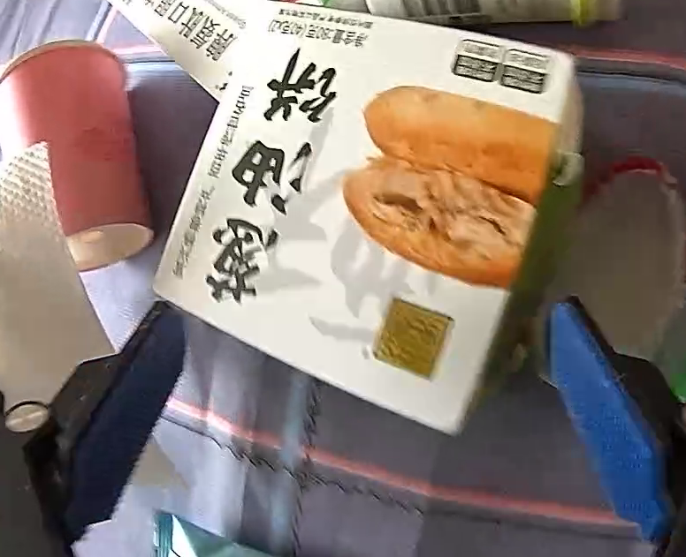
Is the surface at (91, 244) at a shallower depth than the surface at (548, 9)? Return a boolean.
False
Which has more distance from the camera: the surface at (358, 531) or the surface at (197, 188)? Tell me briefly.
Looks like the surface at (358, 531).
Now determine: the surface at (359, 472) or the surface at (343, 127), which is farther from the camera? Tell me briefly.
The surface at (359, 472).
what depth is the surface at (194, 499) at
Tell me briefly.
Maybe 21.5 cm.
